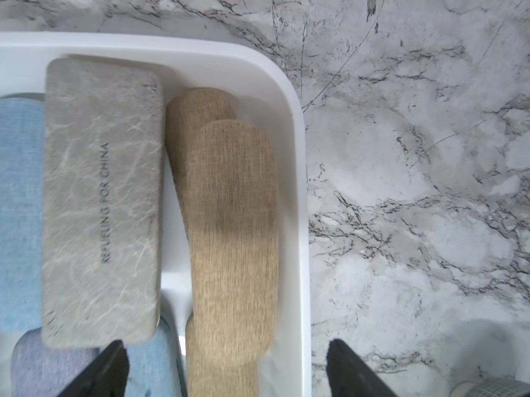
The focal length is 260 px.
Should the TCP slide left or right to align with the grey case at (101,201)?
left
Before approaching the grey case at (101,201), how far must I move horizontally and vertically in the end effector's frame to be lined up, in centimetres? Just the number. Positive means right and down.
-7.7, -2.7
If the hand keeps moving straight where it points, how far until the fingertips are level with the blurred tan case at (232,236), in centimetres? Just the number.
7.6
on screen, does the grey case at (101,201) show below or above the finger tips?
above
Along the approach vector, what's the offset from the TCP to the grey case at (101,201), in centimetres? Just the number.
7.6
